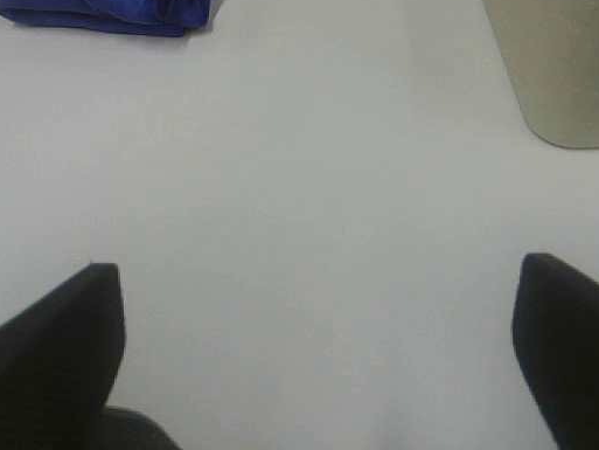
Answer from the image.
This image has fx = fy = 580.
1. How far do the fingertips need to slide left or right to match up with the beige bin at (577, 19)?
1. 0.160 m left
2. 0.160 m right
2.
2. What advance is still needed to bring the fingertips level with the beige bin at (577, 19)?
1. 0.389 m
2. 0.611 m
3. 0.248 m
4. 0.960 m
3.
